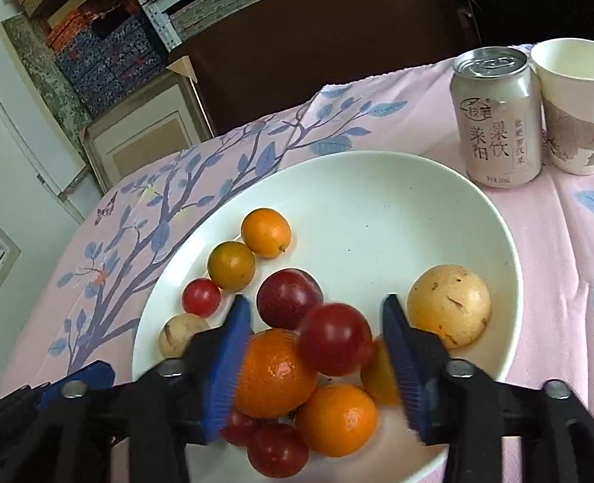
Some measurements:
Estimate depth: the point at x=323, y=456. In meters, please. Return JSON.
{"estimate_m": 0.149}
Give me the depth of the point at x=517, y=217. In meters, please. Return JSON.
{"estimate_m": 0.194}
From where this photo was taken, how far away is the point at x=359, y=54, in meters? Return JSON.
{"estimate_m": 0.858}
